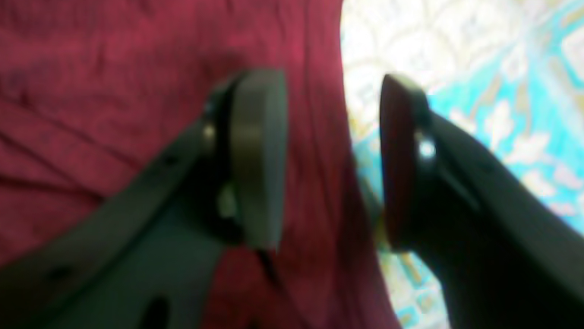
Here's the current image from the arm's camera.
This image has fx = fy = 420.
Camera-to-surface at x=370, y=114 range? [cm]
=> The range from the camera to the surface at x=370, y=114 is 19.7cm.
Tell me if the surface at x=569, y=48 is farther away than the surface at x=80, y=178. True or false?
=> false
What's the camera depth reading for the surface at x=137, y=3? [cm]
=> The distance between the lens and the surface at x=137, y=3 is 21.7cm.
